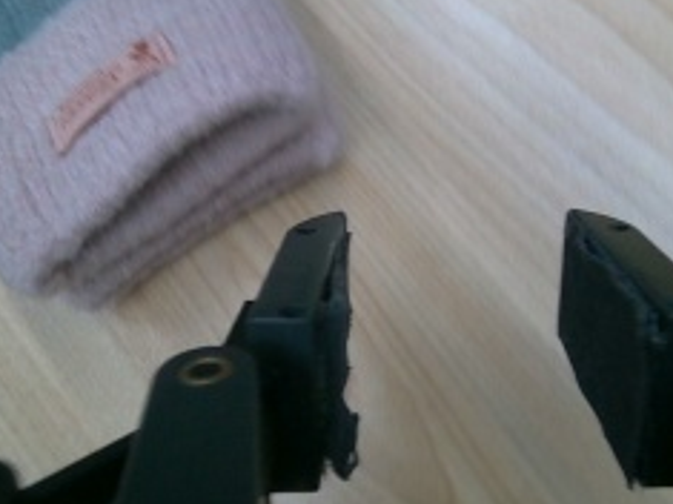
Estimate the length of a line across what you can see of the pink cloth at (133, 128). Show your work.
True span: about 5.8 cm
Edge pixels: (62, 13), (199, 235)
Span in pixels = sqrt((199 - 62)^2 + (235 - 13)^2) = 261 px
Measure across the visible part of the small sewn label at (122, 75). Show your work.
True span: about 3.1 cm
Edge pixels: (51, 135), (166, 40)
Span in pixels = sqrt((166 - 51)^2 + (135 - 40)^2) = 149 px
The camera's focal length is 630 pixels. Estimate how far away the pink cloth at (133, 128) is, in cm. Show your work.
Depth = focal length * true span / span in pixels = 630 * 5.8 / 261 = 14.0 cm
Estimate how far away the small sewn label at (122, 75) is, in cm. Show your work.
Depth = focal length * true span / span in pixels = 630 * 3.1 / 149 = 13.1 cm
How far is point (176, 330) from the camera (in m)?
0.155
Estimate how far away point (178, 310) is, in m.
0.156
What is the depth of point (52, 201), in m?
0.126
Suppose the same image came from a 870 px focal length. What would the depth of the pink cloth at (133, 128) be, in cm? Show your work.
Depth = focal length * true span / span in pixels = 870 * 5.8 / 261 = 19.3 cm
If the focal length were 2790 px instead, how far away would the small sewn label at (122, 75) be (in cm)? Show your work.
Depth = focal length * true span / span in pixels = 2790 * 3.1 / 149 = 58.0 cm
